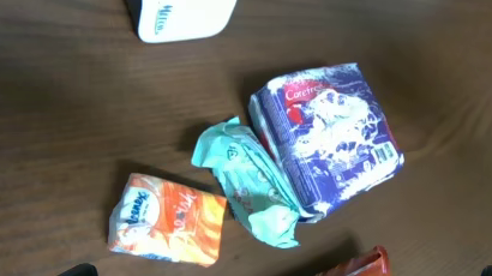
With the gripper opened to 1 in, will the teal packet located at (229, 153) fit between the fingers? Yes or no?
no
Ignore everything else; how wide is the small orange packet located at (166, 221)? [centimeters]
5.3 cm
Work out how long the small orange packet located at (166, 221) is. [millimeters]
75 mm
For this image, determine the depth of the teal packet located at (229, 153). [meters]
0.300 m
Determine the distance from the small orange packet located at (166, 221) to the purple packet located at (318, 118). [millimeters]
148 mm
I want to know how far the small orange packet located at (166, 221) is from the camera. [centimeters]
26.8 cm
